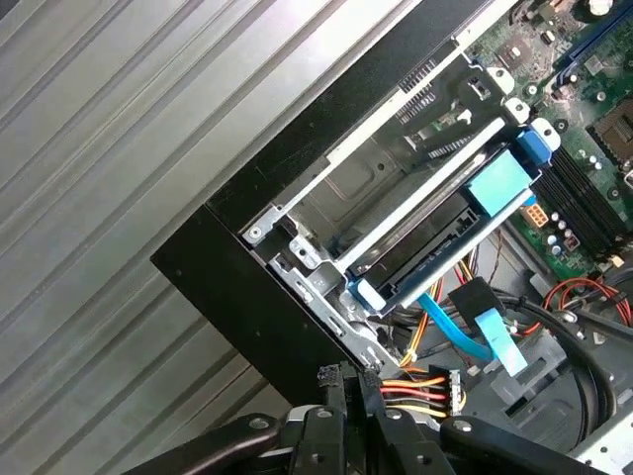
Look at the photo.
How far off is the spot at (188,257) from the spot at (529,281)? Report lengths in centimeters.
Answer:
30.5 cm
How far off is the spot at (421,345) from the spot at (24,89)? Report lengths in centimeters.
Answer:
40.4 cm
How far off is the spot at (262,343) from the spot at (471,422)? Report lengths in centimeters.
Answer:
9.6 cm
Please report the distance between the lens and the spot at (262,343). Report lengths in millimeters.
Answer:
175 mm
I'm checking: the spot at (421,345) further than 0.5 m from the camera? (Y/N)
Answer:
N
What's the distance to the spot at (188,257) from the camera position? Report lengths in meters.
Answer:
0.169 m
